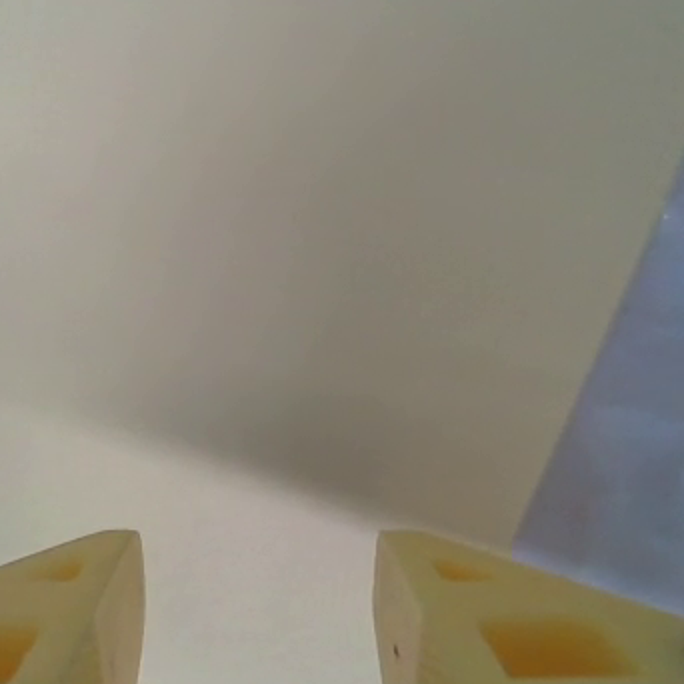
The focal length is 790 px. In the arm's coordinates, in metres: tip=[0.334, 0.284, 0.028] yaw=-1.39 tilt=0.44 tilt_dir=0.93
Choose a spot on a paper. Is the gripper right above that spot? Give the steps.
Paper: at (339, 71)
Where the gripper would land: (299, 507)
Offset right in the picture ≈ 0.006 m
Offset up in the picture ≈ 0.059 m
Picture right, in the arm's axes = (cos(yaw), sin(yaw)) = (cos(-1.39), sin(-1.39)) = (0.180, -0.984)
Picture up, in the arm's axes = (-sin(yaw), cos(yaw)) = (0.984, 0.180)
Move = offset right * picture right + offset up * picture up = 0.006 * (0.180, -0.984) + 0.059 * (0.984, 0.180) = (0.059, 0.005) m
Goal = tip + move = (0.334, 0.284) + (0.059, 0.005) = (0.393, 0.289) m
Distance to move = sqrt(0.059^2 + 0.005^2) = 0.059 m
Lined up (within 0.02 m)? 0.059 >= 0.02, so no
